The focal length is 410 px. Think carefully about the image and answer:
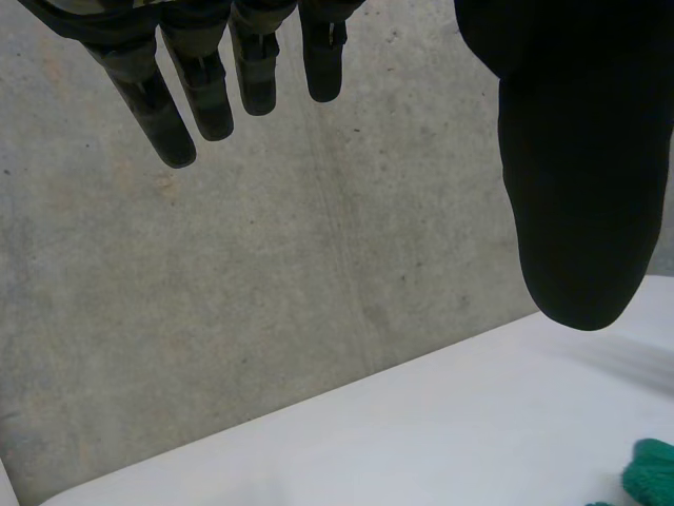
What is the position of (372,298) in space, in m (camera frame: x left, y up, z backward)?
(-0.061, -0.076, -0.741)

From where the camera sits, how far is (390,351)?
0.758 metres

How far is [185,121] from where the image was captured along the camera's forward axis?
628 mm

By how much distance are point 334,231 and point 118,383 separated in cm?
41.7

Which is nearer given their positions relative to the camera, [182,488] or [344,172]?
[182,488]

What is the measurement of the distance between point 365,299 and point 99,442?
1.570 ft

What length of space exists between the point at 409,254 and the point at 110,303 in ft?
1.636

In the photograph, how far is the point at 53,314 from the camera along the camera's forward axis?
602 millimetres

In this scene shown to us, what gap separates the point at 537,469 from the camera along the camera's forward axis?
1.387 ft

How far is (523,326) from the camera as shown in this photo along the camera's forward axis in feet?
2.595

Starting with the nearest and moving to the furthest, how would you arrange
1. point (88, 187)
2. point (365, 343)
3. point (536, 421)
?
1. point (536, 421)
2. point (88, 187)
3. point (365, 343)

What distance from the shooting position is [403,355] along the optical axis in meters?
0.767

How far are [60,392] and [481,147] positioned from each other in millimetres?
819

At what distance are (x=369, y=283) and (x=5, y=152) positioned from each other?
0.577m

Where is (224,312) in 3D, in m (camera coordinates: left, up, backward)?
(0.183, -0.091, -0.669)

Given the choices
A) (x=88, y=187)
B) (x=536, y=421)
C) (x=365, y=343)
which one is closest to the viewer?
(x=536, y=421)

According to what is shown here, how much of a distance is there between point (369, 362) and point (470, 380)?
0.604 feet

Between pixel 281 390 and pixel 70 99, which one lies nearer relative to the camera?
pixel 70 99

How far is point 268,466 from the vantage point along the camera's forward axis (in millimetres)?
548

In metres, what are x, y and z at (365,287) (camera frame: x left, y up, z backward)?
(-0.050, -0.055, -0.736)

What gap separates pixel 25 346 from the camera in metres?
0.595

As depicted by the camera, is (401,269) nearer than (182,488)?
No

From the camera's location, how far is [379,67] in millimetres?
714
